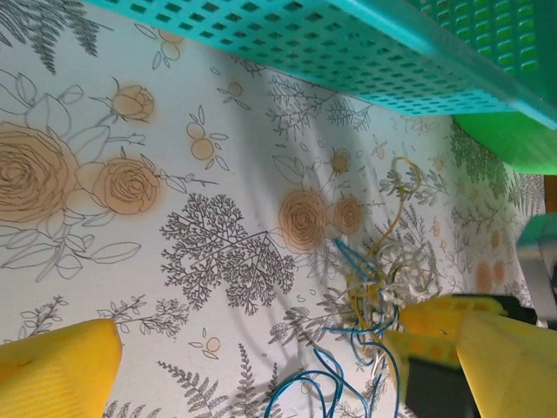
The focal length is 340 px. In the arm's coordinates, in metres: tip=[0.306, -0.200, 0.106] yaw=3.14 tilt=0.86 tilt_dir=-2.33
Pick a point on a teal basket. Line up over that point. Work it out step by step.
Teal basket: at (387, 52)
Going straight down, the gripper lands at: (172, 301)
Offset right in the image ≈ 0.069 m
Offset up in the image ≈ 0.113 m
Image right, in the arm's axes = (cos(yaw), sin(yaw)) = (cos(3.14), sin(3.14)) = (-1.000, 0.002)
Image up, in the arm's axes = (-sin(yaw), cos(yaw)) = (-0.002, -1.000)
Move = offset right × image right + offset up × image up = 0.069 × (-1.000, 0.002) + 0.113 × (-0.002, -1.000) = (-0.069, -0.113) m
Goal = tip + move = (0.306, -0.200) + (-0.069, -0.113) = (0.237, -0.313) m
Length of the move = √((-0.069)² + (-0.113)²) = 0.132 m
Lined up to begin with (within 0.02 m)? 0.132 ≥ 0.02, so no
